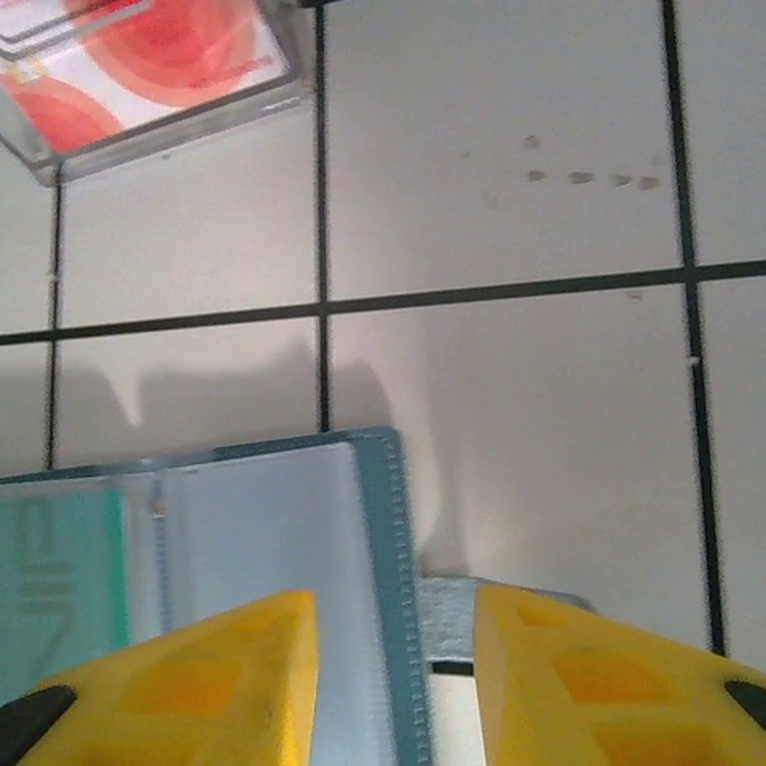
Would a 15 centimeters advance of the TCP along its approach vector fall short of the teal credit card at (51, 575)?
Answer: no
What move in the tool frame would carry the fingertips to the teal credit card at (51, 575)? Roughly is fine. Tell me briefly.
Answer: Move 10 centimeters left, 6 centimeters down and 8 centimeters forward.
